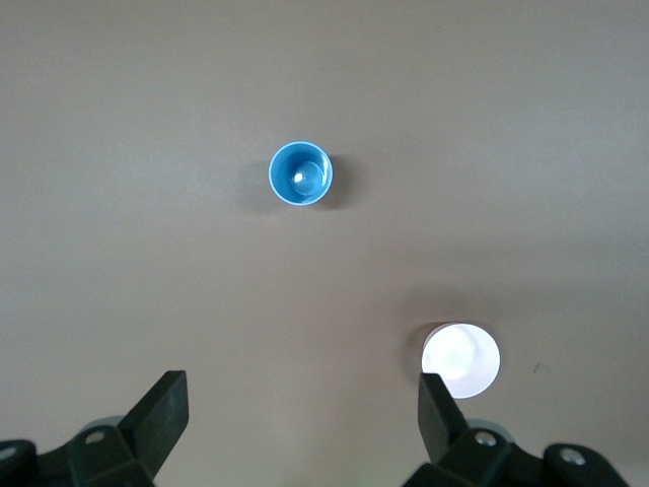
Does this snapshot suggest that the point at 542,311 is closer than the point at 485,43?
No

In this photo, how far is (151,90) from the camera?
607mm

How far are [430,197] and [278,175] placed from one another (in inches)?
9.49

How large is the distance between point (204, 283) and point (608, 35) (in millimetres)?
727

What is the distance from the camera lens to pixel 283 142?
610 millimetres

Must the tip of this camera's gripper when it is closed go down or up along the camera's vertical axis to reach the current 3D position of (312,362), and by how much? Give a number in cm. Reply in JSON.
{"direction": "down", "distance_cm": 12.6}

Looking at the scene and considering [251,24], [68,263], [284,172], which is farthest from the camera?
[68,263]

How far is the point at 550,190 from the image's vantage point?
1.996 ft

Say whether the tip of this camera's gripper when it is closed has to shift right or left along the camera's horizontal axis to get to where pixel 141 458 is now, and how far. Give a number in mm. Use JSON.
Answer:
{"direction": "left", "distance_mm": 45}

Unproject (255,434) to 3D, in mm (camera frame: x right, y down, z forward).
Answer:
(-123, 316, 661)

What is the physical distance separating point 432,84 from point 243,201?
13.44 inches

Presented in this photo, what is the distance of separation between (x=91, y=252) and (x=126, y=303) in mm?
100

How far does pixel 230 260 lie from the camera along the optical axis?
631 millimetres

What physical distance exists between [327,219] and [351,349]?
215mm

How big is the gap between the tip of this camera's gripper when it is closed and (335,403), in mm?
526

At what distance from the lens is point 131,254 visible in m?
0.634

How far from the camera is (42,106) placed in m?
0.613

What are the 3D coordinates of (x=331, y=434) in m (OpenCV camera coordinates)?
(0.006, 0.314, 0.658)

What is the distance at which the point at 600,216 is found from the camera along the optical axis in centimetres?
61.1

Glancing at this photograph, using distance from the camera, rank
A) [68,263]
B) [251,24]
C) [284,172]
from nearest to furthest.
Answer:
[284,172], [251,24], [68,263]

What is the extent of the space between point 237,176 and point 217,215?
71mm

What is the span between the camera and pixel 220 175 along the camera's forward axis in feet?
2.026

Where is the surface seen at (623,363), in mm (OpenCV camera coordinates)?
(481, 189, 634)

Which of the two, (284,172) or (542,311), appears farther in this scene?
(542,311)

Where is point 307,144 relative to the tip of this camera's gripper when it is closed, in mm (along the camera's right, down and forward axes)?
(-15, -193, 335)

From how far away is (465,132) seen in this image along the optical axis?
0.602 m
